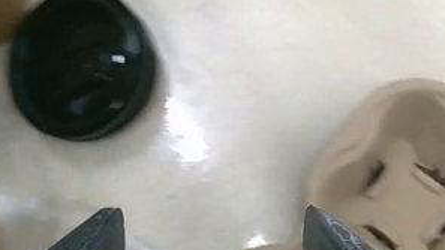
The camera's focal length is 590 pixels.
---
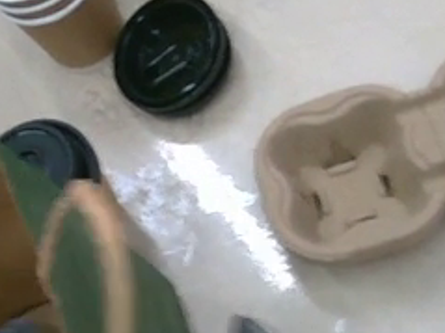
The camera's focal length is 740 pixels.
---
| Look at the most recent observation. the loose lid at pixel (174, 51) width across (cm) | 8.7 |
